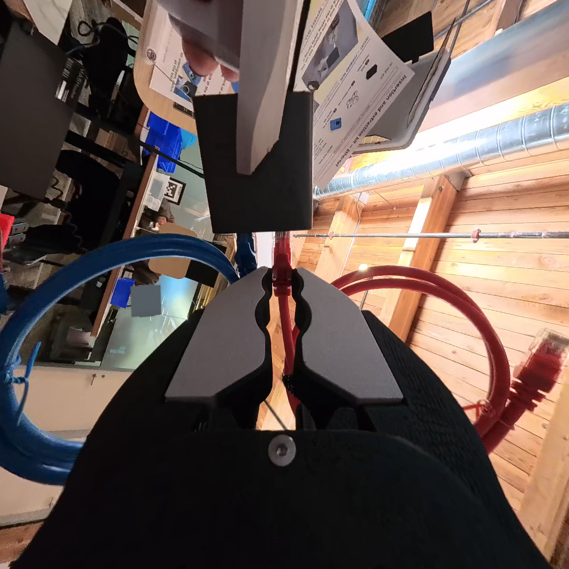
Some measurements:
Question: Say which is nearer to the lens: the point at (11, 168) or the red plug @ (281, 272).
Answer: The red plug @ (281, 272)

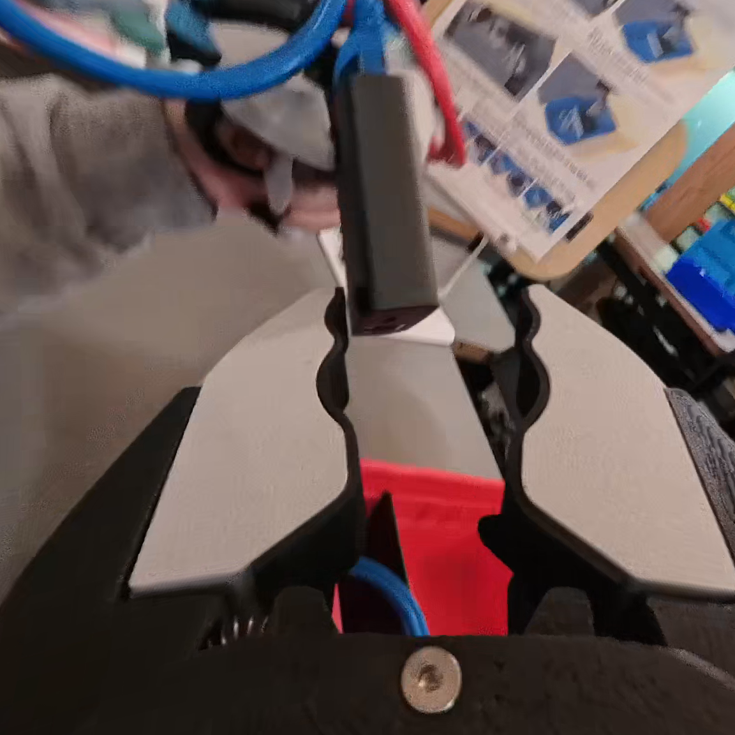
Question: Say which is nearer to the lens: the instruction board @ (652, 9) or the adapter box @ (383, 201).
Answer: The adapter box

